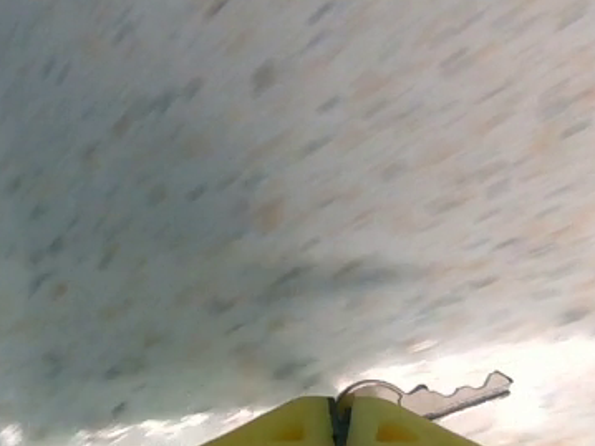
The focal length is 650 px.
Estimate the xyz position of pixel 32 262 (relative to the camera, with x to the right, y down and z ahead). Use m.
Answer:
(-0.046, 0.007, 0.114)

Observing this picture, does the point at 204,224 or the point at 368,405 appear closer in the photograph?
the point at 368,405

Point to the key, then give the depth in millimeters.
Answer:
(446,393), 127 millimeters

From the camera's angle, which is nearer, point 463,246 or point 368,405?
point 368,405

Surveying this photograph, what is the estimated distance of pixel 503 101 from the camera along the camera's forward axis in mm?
118

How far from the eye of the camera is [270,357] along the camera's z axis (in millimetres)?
122

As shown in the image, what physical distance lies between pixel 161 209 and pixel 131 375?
0.101ft

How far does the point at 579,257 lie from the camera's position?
12.5cm

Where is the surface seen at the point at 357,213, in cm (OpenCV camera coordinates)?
(1.1, -0.2, 11.9)

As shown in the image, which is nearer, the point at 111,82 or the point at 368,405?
the point at 368,405

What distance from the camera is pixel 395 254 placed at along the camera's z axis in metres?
0.121

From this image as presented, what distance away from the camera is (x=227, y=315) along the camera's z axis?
0.119 m

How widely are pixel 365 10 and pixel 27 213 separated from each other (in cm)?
6.8

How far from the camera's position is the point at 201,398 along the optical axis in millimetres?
122

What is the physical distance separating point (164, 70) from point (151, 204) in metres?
0.023

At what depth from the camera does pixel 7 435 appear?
11.9 centimetres

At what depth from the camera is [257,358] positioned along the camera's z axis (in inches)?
4.78

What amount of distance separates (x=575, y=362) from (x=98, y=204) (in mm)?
98
